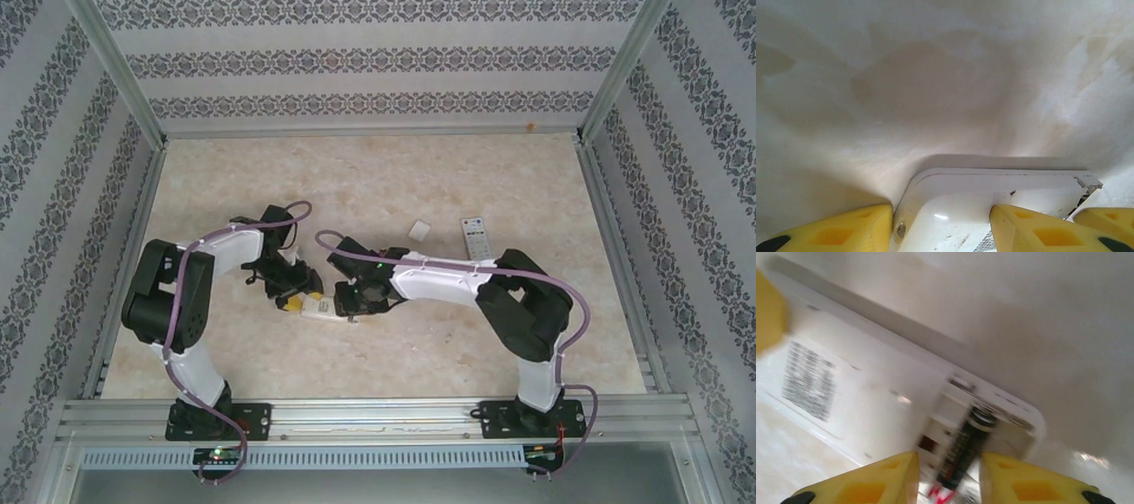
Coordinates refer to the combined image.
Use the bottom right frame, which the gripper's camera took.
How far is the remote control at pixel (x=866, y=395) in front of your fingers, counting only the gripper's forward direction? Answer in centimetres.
0.8 centimetres.

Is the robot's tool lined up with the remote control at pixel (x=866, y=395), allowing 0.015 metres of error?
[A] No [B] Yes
[A]

